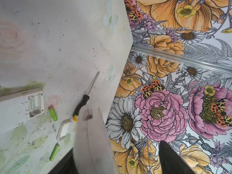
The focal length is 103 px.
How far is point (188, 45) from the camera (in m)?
0.57
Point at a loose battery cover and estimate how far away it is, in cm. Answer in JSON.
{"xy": [64, 129], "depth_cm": 32.6}
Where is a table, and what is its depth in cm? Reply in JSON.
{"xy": [58, 40], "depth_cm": 22.5}
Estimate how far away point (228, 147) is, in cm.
60.5
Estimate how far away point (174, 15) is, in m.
0.42
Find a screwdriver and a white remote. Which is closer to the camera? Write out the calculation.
Screwdriver: pixel (82, 102), depth ≈ 36.3 cm
White remote: pixel (7, 111), depth ≈ 16.6 cm
Depths: 16.6 < 36.3
Closer: white remote
